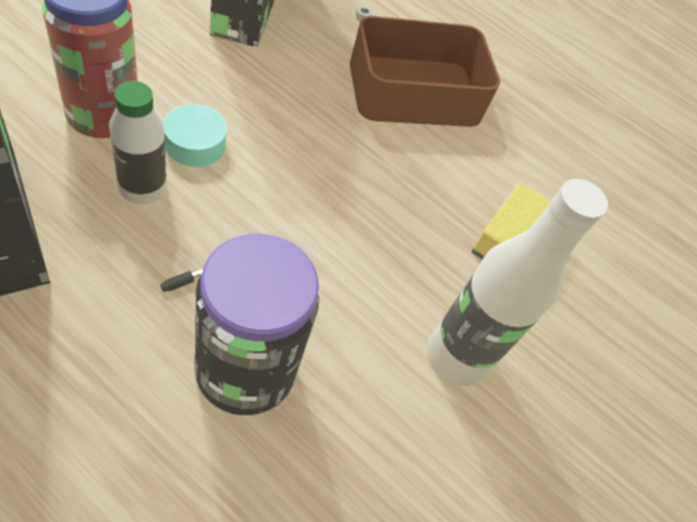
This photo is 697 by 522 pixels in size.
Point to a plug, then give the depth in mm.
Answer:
(180,281), 562 mm

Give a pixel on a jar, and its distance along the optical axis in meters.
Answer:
(253, 322), 0.403 meters

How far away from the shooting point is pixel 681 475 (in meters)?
0.569

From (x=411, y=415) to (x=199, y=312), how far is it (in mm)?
220

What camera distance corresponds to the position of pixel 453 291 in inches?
24.72

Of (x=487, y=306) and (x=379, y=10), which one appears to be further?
(x=379, y=10)

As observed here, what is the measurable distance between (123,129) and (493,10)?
1.950 ft

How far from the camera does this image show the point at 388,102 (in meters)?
0.715

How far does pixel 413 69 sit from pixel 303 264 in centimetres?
45.0

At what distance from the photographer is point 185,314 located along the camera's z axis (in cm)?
55.7

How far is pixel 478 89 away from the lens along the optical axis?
0.715m

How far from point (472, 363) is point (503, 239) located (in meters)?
0.148

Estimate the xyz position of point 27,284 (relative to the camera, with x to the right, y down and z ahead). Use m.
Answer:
(-0.268, 0.020, 0.534)

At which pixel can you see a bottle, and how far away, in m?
[512, 287], 0.453 m

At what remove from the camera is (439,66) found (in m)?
0.811

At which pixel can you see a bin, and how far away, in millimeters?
[422,63], 807 millimeters

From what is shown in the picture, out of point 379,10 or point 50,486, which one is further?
point 379,10

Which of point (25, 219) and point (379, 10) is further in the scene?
point (379, 10)

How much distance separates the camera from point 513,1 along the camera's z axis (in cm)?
93.2

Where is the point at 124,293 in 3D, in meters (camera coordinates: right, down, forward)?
(-0.194, 0.028, 0.556)

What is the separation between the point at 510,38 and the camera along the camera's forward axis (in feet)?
2.887
